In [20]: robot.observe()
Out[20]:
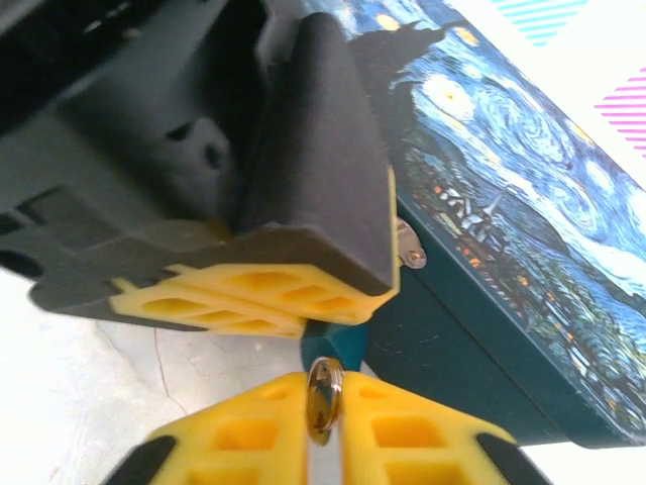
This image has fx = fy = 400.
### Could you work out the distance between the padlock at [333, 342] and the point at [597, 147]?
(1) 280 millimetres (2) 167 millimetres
(2) 167 millimetres

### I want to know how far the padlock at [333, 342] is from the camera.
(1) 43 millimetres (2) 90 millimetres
(2) 90 millimetres

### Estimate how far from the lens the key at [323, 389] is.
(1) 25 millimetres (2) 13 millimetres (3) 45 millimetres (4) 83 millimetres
(4) 83 millimetres

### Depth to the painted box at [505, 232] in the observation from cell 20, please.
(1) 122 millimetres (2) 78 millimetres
(1) 122 millimetres

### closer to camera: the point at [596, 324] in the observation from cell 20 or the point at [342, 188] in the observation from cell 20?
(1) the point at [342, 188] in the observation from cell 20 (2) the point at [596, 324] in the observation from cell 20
(1) the point at [342, 188] in the observation from cell 20

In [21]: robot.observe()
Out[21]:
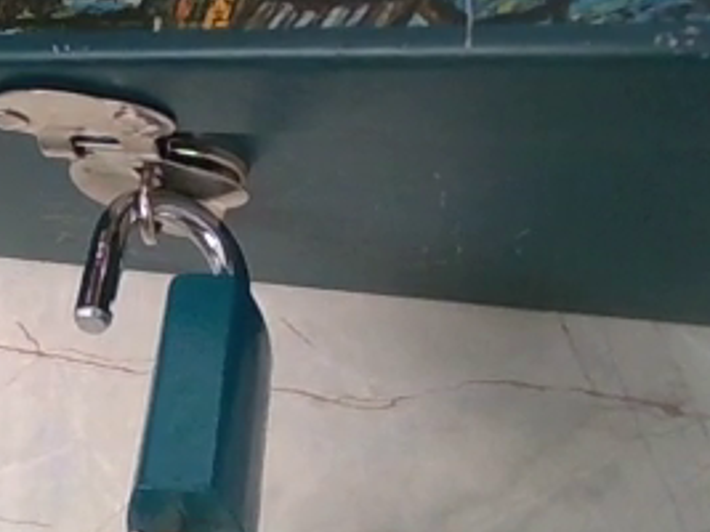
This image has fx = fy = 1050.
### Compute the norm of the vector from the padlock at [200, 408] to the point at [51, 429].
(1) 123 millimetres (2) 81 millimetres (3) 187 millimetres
(2) 81 millimetres

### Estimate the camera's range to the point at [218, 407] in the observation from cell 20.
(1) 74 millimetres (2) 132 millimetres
(1) 74 millimetres

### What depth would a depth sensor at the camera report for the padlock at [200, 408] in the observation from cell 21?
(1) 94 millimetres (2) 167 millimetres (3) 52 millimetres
(1) 94 millimetres

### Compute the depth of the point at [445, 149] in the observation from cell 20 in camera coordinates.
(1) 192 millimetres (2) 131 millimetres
(2) 131 millimetres

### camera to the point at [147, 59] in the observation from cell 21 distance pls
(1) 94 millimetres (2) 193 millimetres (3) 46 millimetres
(1) 94 millimetres

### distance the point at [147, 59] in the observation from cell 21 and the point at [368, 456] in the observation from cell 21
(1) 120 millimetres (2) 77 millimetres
(2) 77 millimetres

